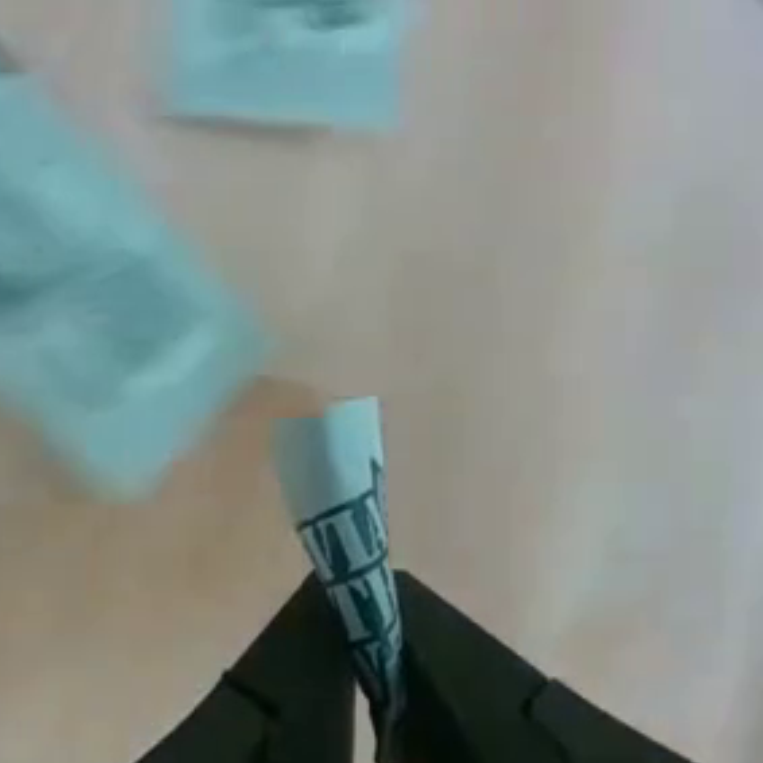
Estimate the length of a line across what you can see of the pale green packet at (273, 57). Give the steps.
Real span ≈ 3.6 cm
Endpoints: (171, 57), (400, 57)
Span in pixels = 400 - 171 = 229 px
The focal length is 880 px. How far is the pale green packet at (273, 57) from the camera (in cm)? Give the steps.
Distance = focal length · real span / span in pixels = 880 · 3.6 / 229 = 13.8 cm
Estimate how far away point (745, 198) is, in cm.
15.1
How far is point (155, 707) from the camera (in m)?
0.140
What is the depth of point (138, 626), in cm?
13.9
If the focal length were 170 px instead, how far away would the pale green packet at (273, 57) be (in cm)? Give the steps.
Distance = focal length · real span / span in pixels = 170 · 3.6 / 229 = 2.7 cm
